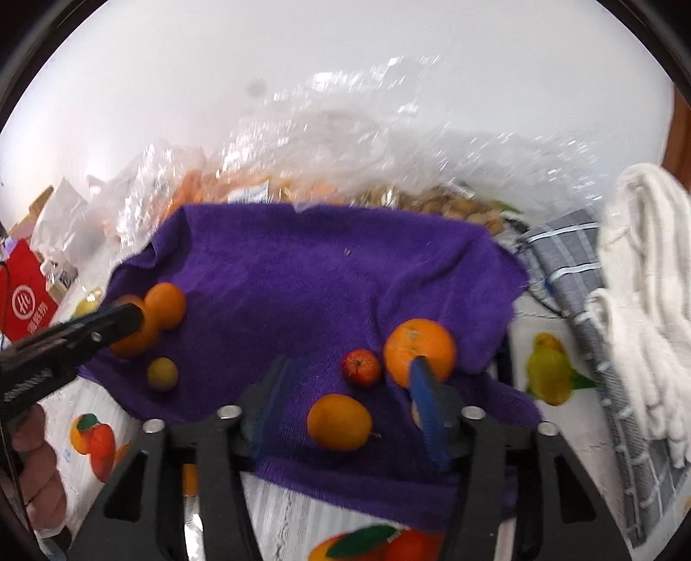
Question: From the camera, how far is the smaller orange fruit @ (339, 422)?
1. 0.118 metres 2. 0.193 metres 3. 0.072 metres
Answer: 1

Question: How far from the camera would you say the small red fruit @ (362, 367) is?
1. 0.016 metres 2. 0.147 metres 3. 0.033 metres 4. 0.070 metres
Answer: 2

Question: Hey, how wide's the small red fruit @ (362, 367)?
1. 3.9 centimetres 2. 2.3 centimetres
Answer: 2

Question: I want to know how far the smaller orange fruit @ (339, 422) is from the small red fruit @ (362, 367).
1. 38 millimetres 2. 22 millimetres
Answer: 1

